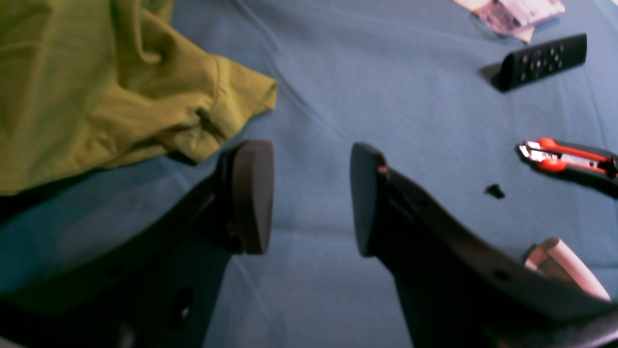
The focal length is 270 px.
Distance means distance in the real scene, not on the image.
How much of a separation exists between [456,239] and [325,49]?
24.2cm

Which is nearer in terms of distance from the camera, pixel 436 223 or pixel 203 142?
pixel 436 223

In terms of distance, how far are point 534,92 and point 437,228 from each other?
32.9 cm

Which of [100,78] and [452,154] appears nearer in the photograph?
[100,78]

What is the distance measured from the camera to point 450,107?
26.4cm

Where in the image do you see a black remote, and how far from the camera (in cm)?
(540,60), 28.4 cm

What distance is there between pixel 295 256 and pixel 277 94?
138 millimetres

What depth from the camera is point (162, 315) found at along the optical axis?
0.197 feet

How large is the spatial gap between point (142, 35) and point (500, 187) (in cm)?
31.7

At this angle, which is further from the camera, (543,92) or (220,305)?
(543,92)

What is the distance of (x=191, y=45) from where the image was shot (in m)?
0.186

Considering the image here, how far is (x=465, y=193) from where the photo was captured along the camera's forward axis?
236 mm

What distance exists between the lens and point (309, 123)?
232 mm

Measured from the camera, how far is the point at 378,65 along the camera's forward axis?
0.266 m

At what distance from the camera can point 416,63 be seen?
276 millimetres

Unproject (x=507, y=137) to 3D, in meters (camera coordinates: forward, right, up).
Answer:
(0.263, 0.198, 0.037)

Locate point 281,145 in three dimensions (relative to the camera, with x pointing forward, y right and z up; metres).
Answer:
(0.221, -0.023, 0.024)

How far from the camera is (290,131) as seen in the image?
0.226 meters
